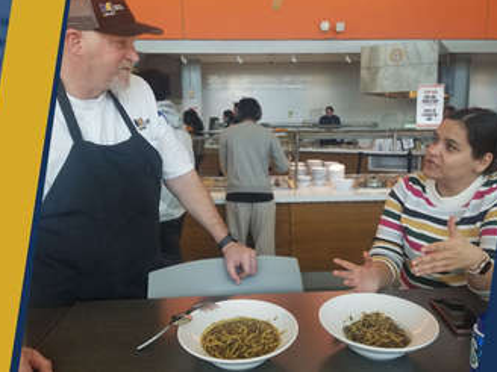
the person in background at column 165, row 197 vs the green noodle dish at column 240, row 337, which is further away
person in background
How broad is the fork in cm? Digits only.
2.6
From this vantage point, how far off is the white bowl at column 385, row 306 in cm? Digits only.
117.7
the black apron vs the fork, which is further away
black apron
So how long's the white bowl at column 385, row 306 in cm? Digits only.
27.0
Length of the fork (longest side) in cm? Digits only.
20.0
